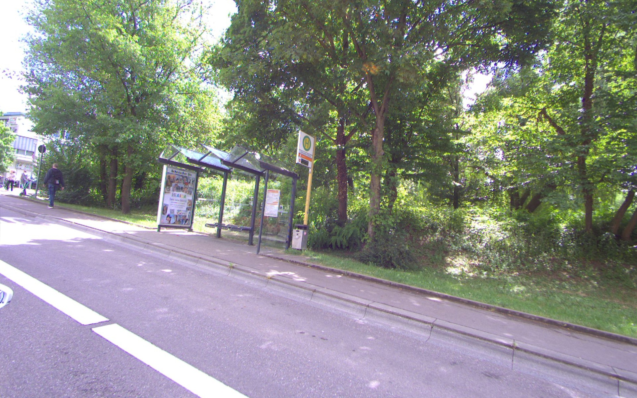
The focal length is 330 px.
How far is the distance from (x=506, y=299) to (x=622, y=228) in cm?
779

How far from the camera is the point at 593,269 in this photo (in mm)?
9537

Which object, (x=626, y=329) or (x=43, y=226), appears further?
(x=43, y=226)

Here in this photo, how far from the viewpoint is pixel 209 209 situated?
18116 millimetres

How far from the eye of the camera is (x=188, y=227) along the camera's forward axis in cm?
1216

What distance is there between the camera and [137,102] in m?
16.4

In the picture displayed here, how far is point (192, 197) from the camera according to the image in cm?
1219

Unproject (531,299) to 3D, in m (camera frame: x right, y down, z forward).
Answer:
(4.66, 1.94, 7.22)

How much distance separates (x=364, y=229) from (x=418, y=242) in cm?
211

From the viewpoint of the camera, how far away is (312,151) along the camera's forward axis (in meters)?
9.90

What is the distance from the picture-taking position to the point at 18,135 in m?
47.9

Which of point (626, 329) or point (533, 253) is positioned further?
point (533, 253)

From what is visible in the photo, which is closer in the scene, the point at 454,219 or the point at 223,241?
the point at 223,241

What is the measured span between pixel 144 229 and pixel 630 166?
588 inches

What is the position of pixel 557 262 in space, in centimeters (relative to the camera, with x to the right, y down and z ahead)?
(749, 165, 1034)

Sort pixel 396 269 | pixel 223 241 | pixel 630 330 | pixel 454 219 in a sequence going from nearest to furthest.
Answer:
pixel 630 330, pixel 396 269, pixel 223 241, pixel 454 219

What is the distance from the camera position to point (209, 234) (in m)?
11.9

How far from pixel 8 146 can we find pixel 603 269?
60.1 m

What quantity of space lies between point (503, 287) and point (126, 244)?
32.8ft

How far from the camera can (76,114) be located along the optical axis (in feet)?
42.7

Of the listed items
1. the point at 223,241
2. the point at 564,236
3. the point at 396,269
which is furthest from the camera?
the point at 564,236

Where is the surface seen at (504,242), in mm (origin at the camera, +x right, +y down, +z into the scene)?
(6505, 1177, 11564)

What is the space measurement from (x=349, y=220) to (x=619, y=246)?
30.2 feet
